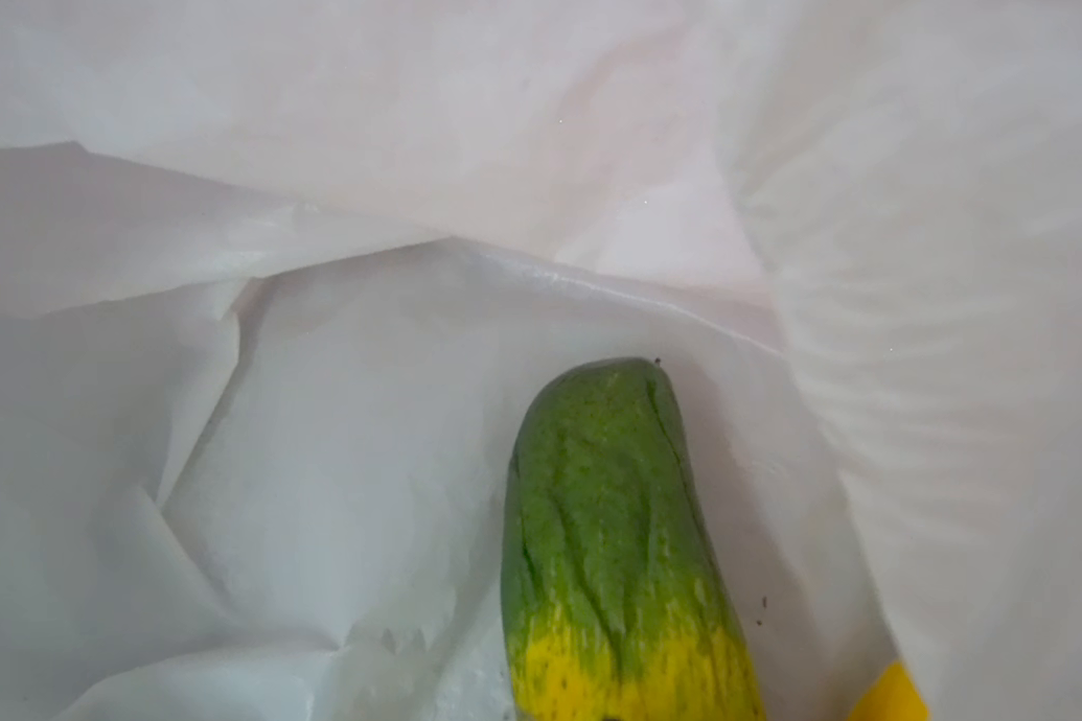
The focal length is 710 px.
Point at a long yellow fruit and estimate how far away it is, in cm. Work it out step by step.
Pixel: (624, 644)
Edges: (518, 710), (753, 672)
Apparent span = √((753 - 518)² + (710 - 672)²) = 238 px
Actual span ≈ 4.4 cm
Distance from the camera = focal length × actual span / apparent span = 710 × 4.4 / 238 = 13.1 cm
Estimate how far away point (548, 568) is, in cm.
13.8
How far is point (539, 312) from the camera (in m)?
0.211
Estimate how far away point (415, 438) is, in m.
0.193
